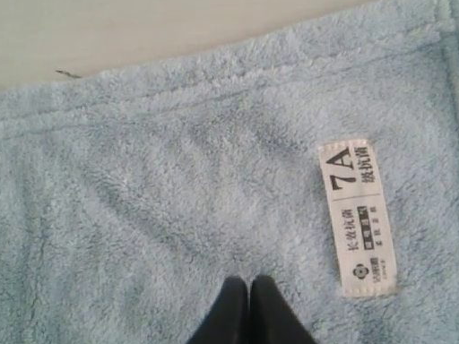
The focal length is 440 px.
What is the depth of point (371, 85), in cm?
17.3
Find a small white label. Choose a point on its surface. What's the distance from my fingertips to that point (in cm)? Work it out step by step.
Where the fingertips would meet: pixel (249, 309), depth ~ 12.0 cm
Small white label: pixel (357, 205), depth ~ 16.7 cm
Forward = object depth - fingertip depth = 16.7 - 12.0 = 4.7 cm
Right of the fingertips ~ 4.0 cm
Down from the fingertips ~ -2.7 cm
Distance = sqrt(forward**2 + right**2 + down**2) = sqrt(4.7**2 + 4.0**2 + (-2.7)**2) = 6.7 cm
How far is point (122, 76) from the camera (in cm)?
19.3
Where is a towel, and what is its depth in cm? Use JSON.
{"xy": [130, 187], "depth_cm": 18.6}
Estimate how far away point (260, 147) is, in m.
0.177
